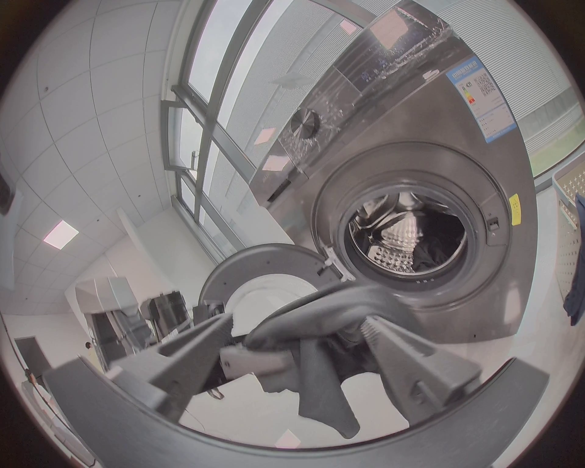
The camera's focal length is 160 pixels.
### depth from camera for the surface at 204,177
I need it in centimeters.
219.9

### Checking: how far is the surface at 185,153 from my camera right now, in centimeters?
212.6

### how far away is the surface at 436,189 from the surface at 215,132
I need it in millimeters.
1844

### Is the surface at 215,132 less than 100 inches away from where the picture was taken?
yes

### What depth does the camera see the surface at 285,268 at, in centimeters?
40.5

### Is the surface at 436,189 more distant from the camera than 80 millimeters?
yes

